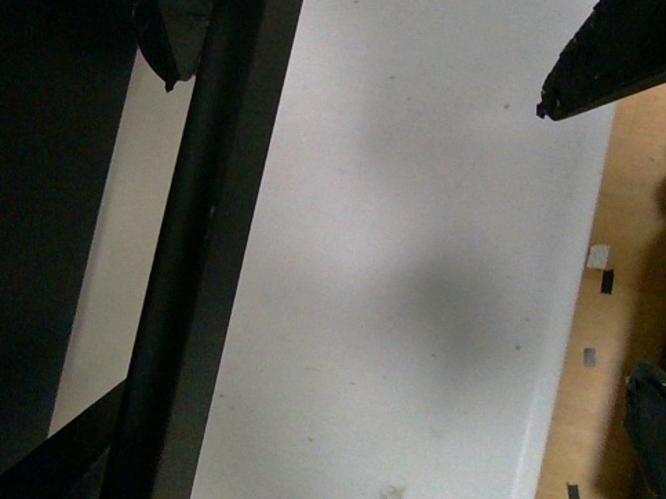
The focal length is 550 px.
Query: please estimate depth for the drawer located at 430,314
Measure in inches.
Result: 9 inches
Query: What distance separates pixel 259,452 from the camera, in inches?
Result: 9 inches
Query: How far away does pixel 166,302 sit from the point where this was shot, in inches?
Result: 3 inches
